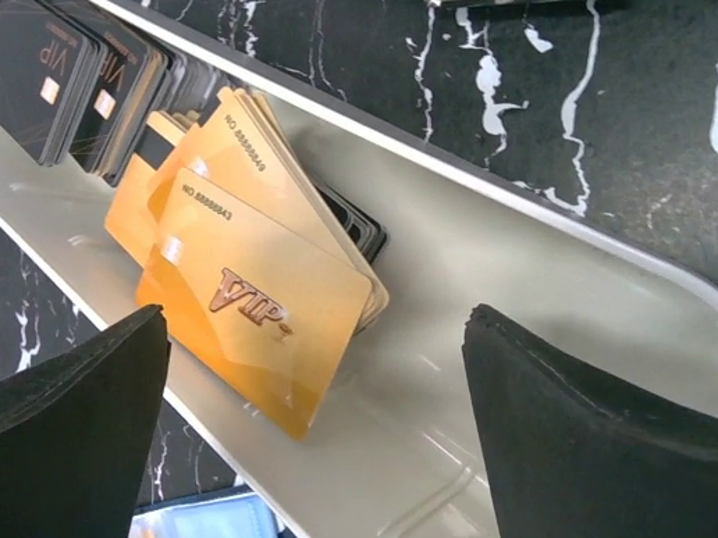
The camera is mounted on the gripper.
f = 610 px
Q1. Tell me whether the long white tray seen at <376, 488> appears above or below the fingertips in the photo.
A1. The long white tray seen at <376, 488> appears below the fingertips in the photo.

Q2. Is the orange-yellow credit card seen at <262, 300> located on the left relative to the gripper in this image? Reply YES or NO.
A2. YES

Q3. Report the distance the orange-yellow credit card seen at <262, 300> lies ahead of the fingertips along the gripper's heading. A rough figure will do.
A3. 2 cm more.

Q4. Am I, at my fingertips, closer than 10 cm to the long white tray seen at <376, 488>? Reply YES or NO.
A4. YES

